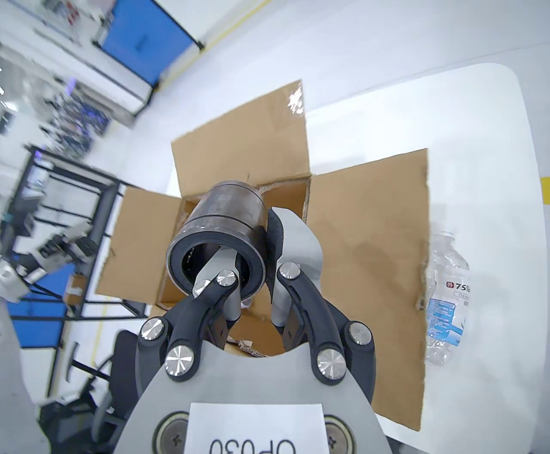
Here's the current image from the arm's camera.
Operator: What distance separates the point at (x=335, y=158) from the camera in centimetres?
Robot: roughly 43.2 centimeters
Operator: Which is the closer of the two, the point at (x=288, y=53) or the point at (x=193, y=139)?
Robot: the point at (x=193, y=139)
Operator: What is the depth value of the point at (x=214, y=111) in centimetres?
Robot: roughly 216.0 centimeters
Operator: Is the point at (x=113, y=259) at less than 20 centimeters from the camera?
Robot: no
